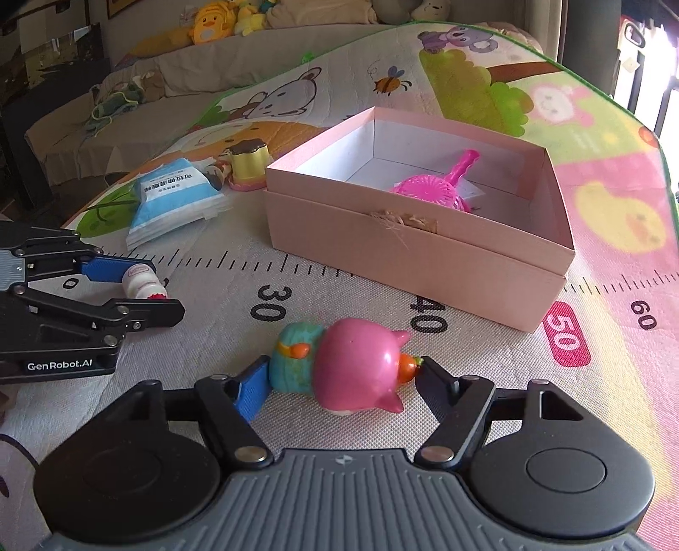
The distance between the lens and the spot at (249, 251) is 9.4 in.
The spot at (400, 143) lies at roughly 12.9 in from the camera.
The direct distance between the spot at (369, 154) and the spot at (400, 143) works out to 1.6 in.
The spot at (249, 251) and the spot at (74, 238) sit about 5.5 in from each other.
